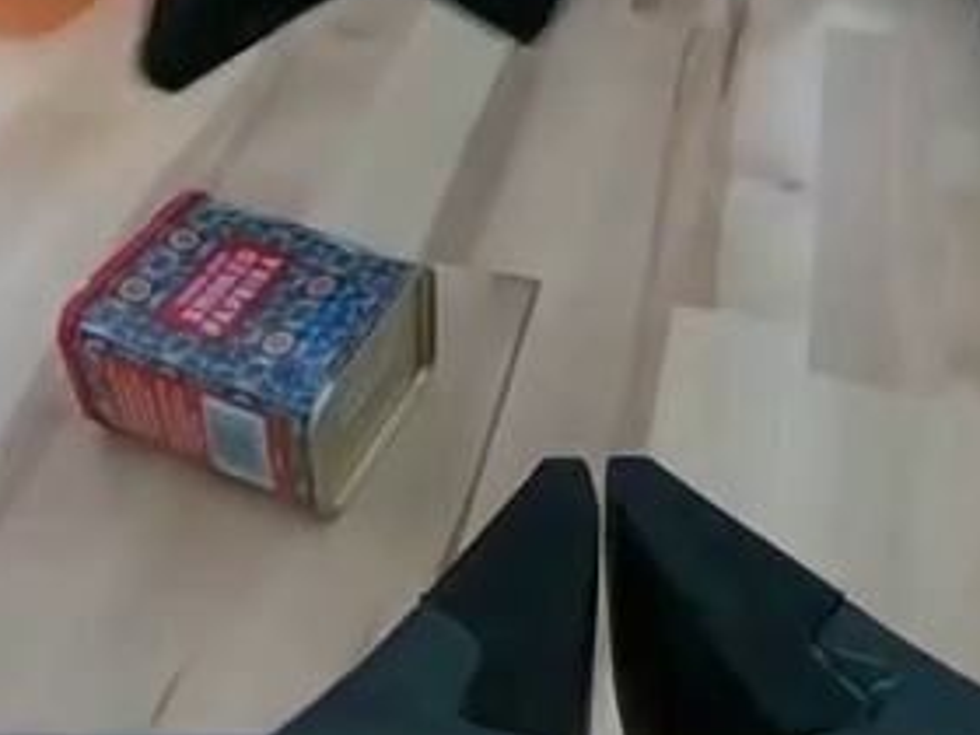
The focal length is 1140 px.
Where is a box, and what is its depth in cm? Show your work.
Position in the image: (250, 341)
Edges: (93, 277), (411, 405)
Apparent span = sqrt((411 - 93)^2 + (405 - 277)^2) = 343 px
Physical span: about 9.5 cm
Depth = focal length * physical span / apparent span = 1140 * 9.5 / 343 = 31.6 cm
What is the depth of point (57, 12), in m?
0.488
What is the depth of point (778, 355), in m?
0.358
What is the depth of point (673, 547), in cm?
8.4
